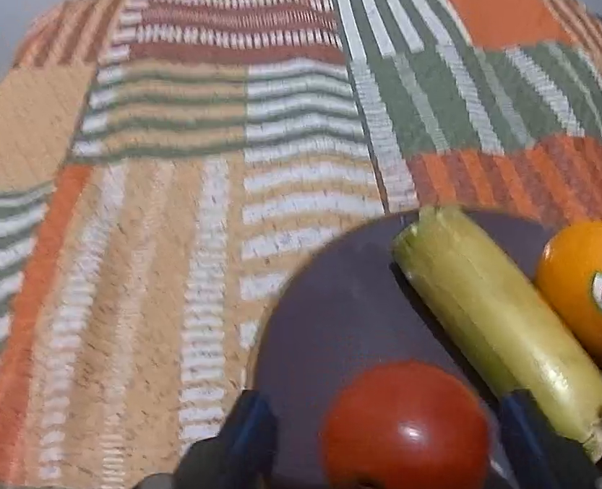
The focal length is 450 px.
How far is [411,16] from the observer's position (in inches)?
14.26

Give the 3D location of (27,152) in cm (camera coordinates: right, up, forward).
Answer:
(-18.9, 6.5, 25.8)

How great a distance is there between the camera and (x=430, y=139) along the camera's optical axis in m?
0.265

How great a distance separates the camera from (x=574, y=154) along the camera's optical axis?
0.237 metres

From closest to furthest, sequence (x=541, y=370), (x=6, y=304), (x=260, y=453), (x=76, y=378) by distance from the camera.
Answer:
1. (x=260, y=453)
2. (x=541, y=370)
3. (x=76, y=378)
4. (x=6, y=304)

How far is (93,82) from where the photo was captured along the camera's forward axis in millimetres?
296

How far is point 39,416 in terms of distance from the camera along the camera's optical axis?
14.4 centimetres

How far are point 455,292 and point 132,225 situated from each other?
0.536 ft

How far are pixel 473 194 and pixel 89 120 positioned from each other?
25.6cm

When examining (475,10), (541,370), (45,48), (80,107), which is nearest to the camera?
(541,370)

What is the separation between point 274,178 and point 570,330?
0.168 metres

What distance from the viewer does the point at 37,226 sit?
0.710 feet

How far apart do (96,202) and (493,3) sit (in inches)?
15.19

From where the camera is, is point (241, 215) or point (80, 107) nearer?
point (241, 215)

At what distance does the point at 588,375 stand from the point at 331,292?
9.9 centimetres

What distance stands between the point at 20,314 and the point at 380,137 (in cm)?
22.8

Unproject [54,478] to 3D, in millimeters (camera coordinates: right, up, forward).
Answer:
(-96, -81, 129)

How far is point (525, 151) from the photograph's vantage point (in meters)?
0.255

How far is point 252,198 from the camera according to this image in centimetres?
23.4

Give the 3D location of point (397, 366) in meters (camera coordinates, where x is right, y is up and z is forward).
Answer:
(0.026, -0.033, 0.116)

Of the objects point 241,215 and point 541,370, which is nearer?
point 541,370

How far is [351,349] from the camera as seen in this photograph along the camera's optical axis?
15.6 centimetres
